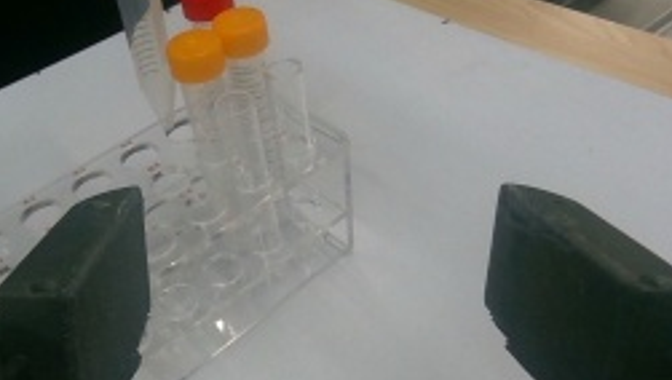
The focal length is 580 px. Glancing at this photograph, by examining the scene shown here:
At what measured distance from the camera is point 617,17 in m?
1.802

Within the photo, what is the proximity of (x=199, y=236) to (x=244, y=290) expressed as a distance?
0.046 metres

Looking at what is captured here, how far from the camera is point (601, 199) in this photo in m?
0.312

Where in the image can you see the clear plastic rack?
(301,204)

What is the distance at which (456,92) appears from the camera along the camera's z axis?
388 mm

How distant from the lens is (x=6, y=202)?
33.1 centimetres

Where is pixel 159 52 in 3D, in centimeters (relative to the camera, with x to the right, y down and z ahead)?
(-7.0, -5.4, 22.6)

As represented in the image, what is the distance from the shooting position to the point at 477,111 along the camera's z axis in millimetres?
372

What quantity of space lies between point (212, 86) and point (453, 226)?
14.8 centimetres

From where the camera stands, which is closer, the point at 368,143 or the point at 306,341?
the point at 306,341

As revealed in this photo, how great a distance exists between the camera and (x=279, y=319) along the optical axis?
0.869ft

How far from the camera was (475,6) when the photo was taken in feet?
1.683

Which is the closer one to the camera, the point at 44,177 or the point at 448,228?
the point at 448,228

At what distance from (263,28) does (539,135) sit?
19.7 centimetres

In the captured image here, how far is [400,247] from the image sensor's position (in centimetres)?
29.4

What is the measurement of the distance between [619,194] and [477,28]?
219 millimetres

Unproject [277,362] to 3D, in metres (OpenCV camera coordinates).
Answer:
(-0.026, 0.075, 0.249)

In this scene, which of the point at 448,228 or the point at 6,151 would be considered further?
the point at 6,151
